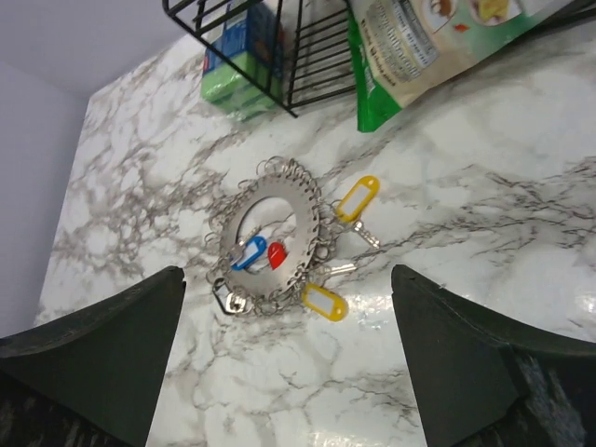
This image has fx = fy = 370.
A person faces the camera. To push the blue tag at (255,247) toward the yellow tag at (365,190), which way should they slide it, their left or right?
A) left B) right

A

If this image had been mistakenly mirrored left-to-right, on which side of the blue tag at (255,247) would the yellow tag at (365,190) appear, left or right?
A) right B) left

B

